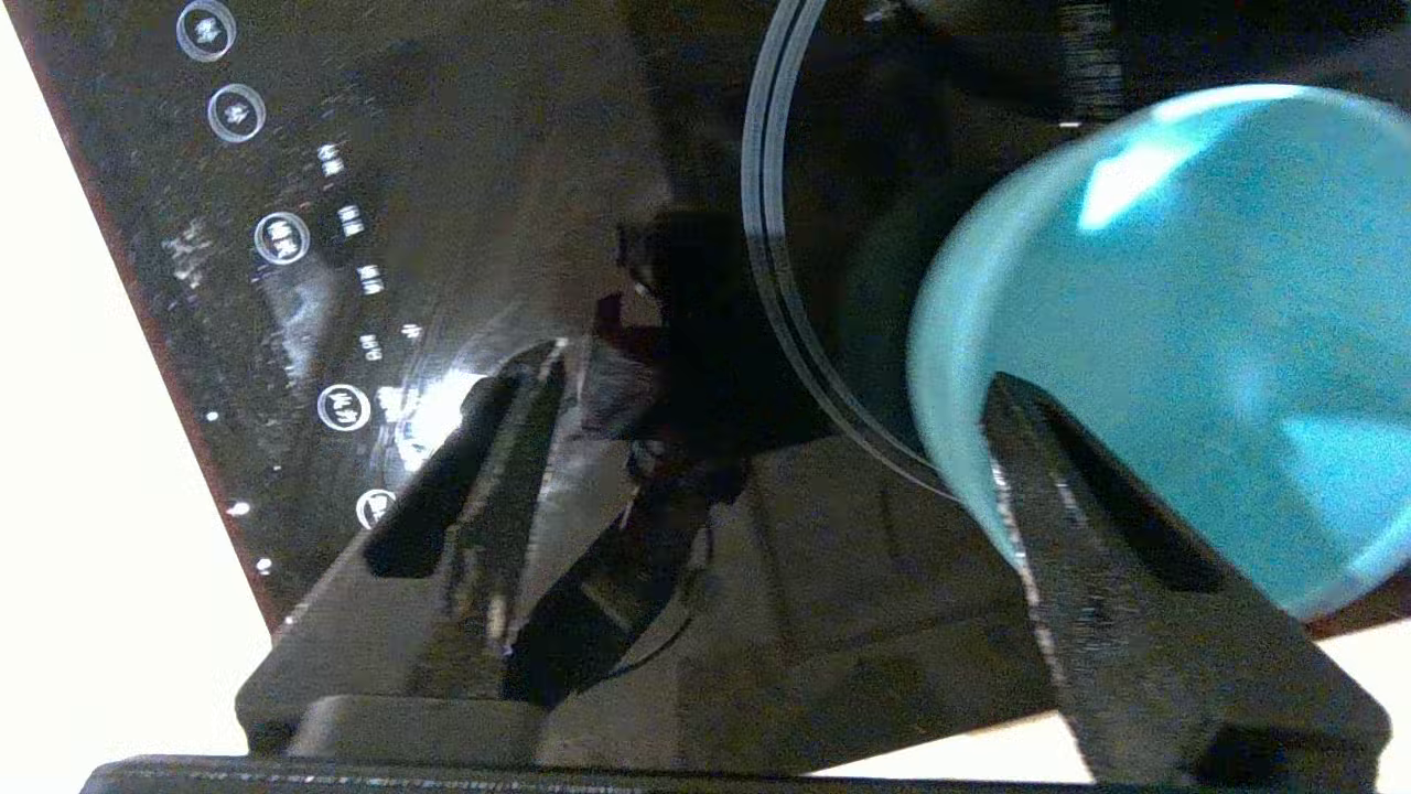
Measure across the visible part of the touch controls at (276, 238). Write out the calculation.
Actual size: about 1.4 cm
Opposite edges: (254, 238), (310, 238)
Size in the image = 310 - 254 = 56 px
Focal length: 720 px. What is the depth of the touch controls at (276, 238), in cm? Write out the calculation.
Distance from the camera = focal length * actual size / size in the image = 720 * 1.4 / 56 = 18.0 cm
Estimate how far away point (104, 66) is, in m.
0.17
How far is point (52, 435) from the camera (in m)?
0.19
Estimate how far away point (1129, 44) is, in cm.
18.1
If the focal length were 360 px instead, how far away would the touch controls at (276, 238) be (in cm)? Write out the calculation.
Distance from the camera = focal length * actual size / size in the image = 360 * 1.4 / 56 = 9.0 cm
